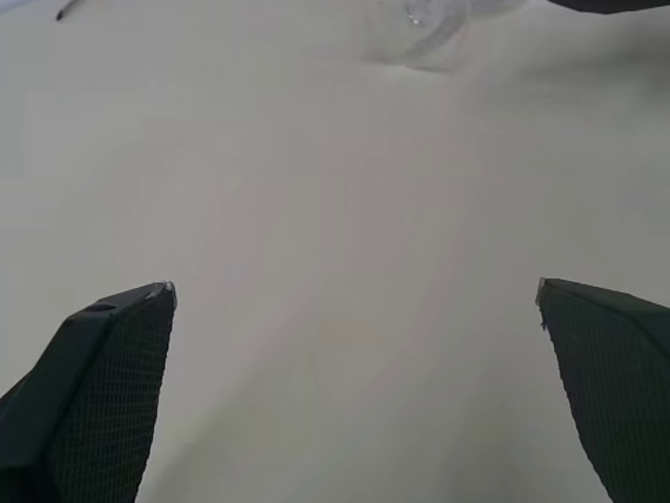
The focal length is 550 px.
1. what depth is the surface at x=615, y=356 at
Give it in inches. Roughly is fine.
3 in
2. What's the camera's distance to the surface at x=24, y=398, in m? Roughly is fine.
0.06 m
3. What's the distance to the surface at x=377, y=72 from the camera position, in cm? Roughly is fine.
35 cm
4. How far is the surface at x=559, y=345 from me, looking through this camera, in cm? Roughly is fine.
10 cm
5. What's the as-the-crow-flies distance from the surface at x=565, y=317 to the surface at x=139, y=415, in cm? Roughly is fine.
7 cm
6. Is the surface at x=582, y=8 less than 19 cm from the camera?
No
